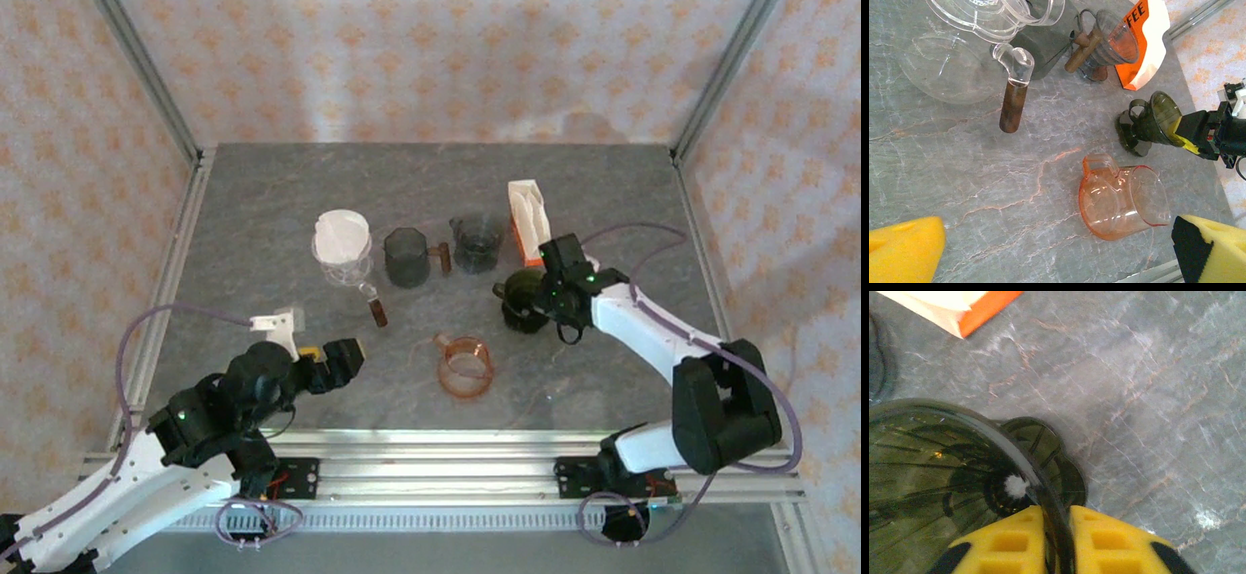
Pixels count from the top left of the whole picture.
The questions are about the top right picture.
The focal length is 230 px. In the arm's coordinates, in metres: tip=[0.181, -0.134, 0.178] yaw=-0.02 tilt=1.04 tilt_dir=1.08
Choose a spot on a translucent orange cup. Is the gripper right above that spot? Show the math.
Translucent orange cup: pixel (1122, 203)
Spot straight below the gripper: (949, 238)
Gap right in the picture ≈ 0.167 m
Gap up in the picture ≈ 0.038 m
Picture right, in the arm's axes = (cos(yaw), sin(yaw)) = (cos(-0.02), sin(-0.02)) = (1.000, -0.020)
Picture up, in the arm's axes = (-sin(yaw), cos(yaw)) = (0.020, 1.000)
Move = gap right · picture right + gap up · picture up = 0.167 · (1.000, -0.020) + 0.038 · (0.020, 1.000) = (0.168, 0.035) m
Target = tip + move = (0.181, -0.134) + (0.168, 0.035) = (0.349, -0.099) m
Distance to move = √(0.168² + 0.035²) = 0.172 m
Lined up (within 0.02 m)? 0.172 ≥ 0.02, so no
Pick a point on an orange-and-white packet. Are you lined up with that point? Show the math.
Orange-and-white packet: pixel (1143, 44)
Spot straight below the gripper: (949, 238)
Gap right in the picture ≈ 0.270 m
Gap up in the picture ≈ 0.343 m
Picture right, in the arm's axes = (cos(yaw), sin(yaw)) = (cos(-0.02), sin(-0.02)) = (1.000, -0.020)
Picture up, in the arm's axes = (-sin(yaw), cos(yaw)) = (0.020, 1.000)
Move = gap right · picture right + gap up · picture up = 0.270 · (1.000, -0.020) + 0.343 · (0.020, 1.000) = (0.277, 0.338) m
Target = tip + move = (0.181, -0.134) + (0.277, 0.338) = (0.458, 0.204) m
Distance to move = √(0.277² + 0.338²) = 0.437 m
Lined up (within 0.02 m)? 0.437 ≥ 0.02, so no
